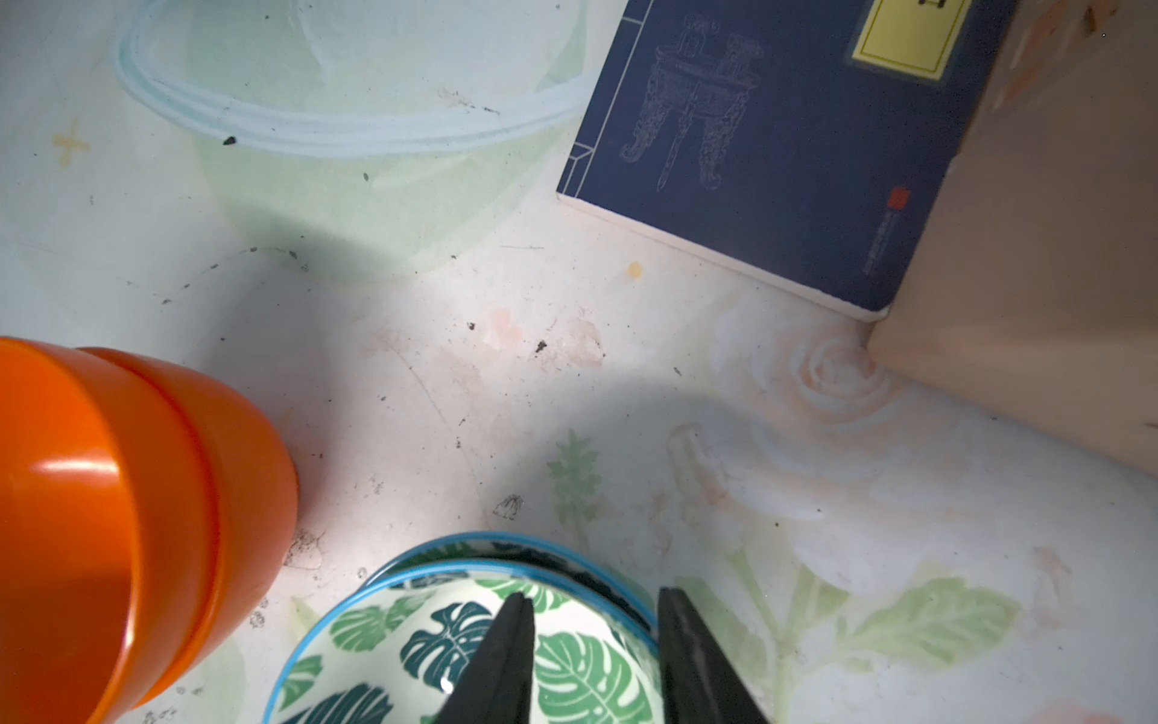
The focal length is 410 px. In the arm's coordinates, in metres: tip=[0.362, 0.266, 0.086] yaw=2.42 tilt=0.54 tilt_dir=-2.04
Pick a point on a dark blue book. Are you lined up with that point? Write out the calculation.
Dark blue book: at (774, 127)
Where the gripper would land: (591, 594)
Error right in the picture: about 0.062 m
Error up in the picture: about 0.143 m
Picture right, in the arm's axes = (cos(yaw), sin(yaw)) = (cos(2.42), sin(2.42)) = (-0.751, 0.661)
Picture up, in the arm's axes = (-sin(yaw), cos(yaw)) = (-0.661, -0.751)
Move = error right * picture right + error up * picture up = 0.062 * (-0.751, 0.661) + 0.143 * (-0.661, -0.751) = (-0.141, -0.066) m
Goal = tip + move = (0.362, 0.266) + (-0.141, -0.066) = (0.221, 0.200) m
Length of the move = sqrt((-0.141)^2 + (-0.066)^2) = 0.156 m
Lined up (within 0.02 m)? 0.156 >= 0.02, so no
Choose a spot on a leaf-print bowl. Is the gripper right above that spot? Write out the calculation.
Leaf-print bowl: at (380, 659)
Where the gripper would land: (591, 594)
Error right in the picture: about -0.072 m
Error up in the picture: about -0.034 m
Picture right, in the arm's axes = (cos(yaw), sin(yaw)) = (cos(2.42), sin(2.42)) = (-0.751, 0.661)
Picture up, in the arm's axes = (-sin(yaw), cos(yaw)) = (-0.661, -0.751)
Move = error right * picture right + error up * picture up = -0.072 * (-0.751, 0.661) + (-0.034) * (-0.661, -0.751) = (0.077, -0.022) m
Goal = tip + move = (0.362, 0.266) + (0.077, -0.022) = (0.439, 0.244) m
Length of the move = sqrt(0.077^2 + (-0.022)^2) = 0.080 m
Lined up (within 0.02 m)? 0.080 >= 0.02, so no
